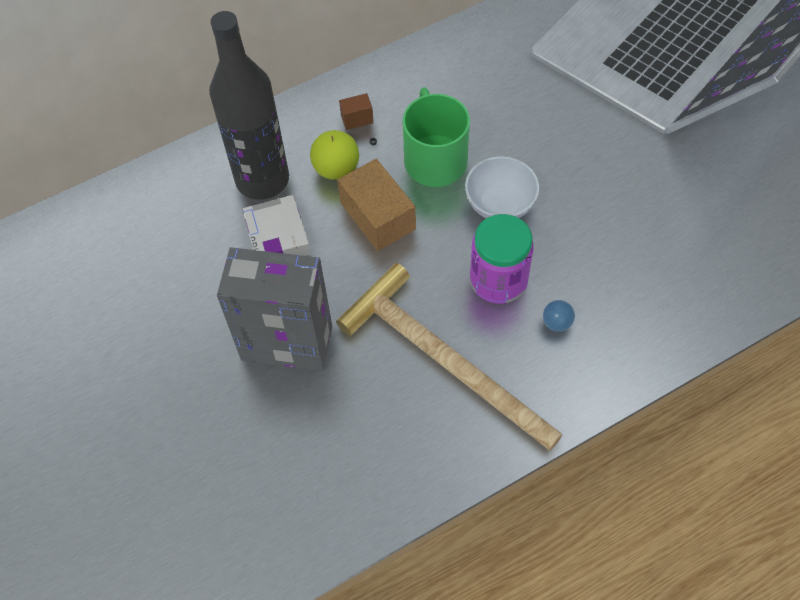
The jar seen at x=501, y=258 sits 123 centimetres from the camera.
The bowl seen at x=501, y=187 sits 141 centimetres from the camera.
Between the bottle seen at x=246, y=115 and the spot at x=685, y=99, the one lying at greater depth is the spot at x=685, y=99.
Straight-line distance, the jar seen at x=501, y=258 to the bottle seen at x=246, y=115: 35 centimetres.
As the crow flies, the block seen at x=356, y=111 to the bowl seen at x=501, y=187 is 23 centimetres.
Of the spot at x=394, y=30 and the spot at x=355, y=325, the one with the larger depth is the spot at x=394, y=30.
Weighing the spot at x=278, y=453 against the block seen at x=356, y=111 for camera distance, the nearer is the spot at x=278, y=453.
